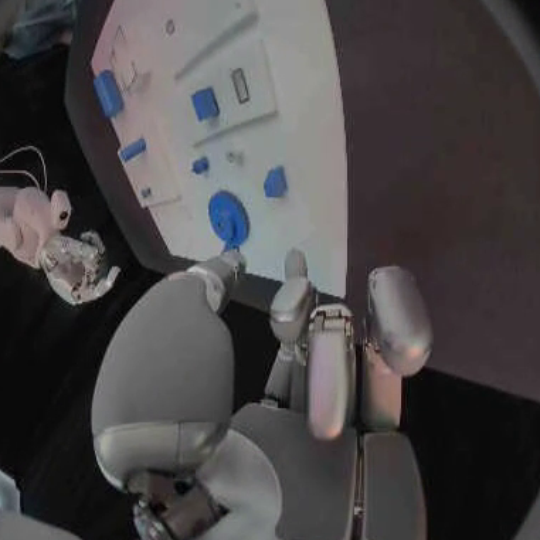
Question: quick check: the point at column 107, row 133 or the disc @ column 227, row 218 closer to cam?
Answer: Closer: the disc @ column 227, row 218

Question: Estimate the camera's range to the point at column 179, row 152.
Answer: About 21.7 cm from the camera.

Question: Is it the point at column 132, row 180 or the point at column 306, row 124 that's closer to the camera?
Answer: It's the point at column 306, row 124.

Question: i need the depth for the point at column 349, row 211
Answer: The point at column 349, row 211 sits about 16.6 cm away.

